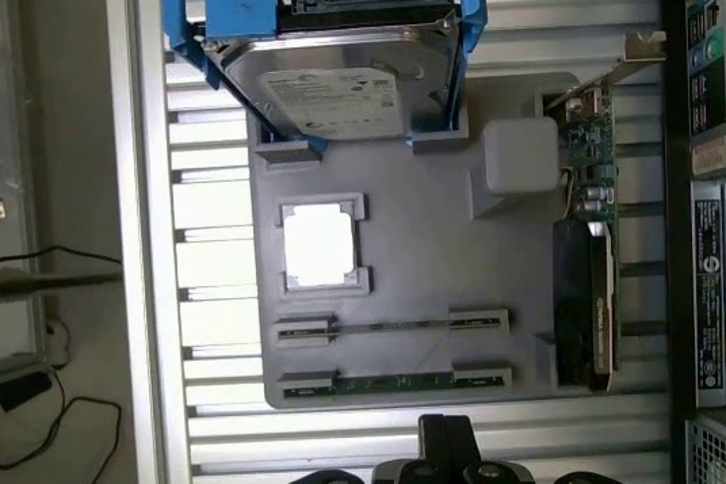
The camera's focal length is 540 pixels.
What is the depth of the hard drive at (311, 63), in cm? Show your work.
True size: about 10.9 cm
Edge pixels: (204, 69), (466, 56)
Size in the image = sqrt((466 - 204)^2 + (69 - 56)^2) = 262 px
Distance = focal length * true size / size in the image = 540 * 10.9 / 262 = 22.5 cm
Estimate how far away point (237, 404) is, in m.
0.363
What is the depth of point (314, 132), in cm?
31.5
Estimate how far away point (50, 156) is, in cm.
121.0
